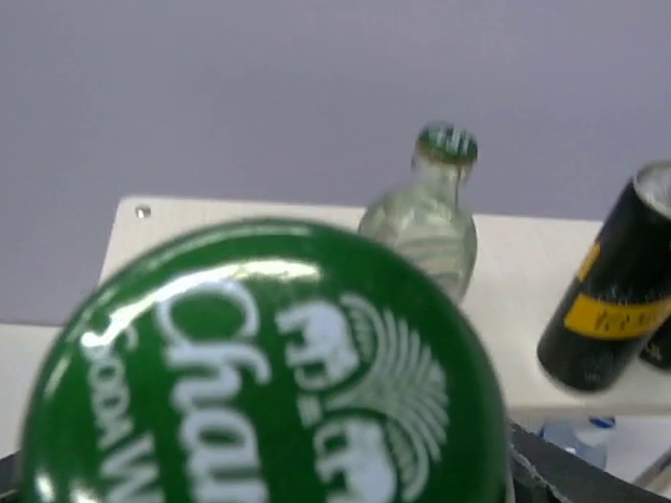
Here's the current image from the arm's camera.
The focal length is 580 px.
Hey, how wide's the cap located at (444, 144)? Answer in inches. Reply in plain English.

For the cap located at (444, 144), the width is 1.0 in.

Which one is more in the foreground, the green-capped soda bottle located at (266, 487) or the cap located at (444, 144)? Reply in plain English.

When the green-capped soda bottle located at (266, 487) and the cap located at (444, 144) are compared by distance to the camera, the closer is the green-capped soda bottle.

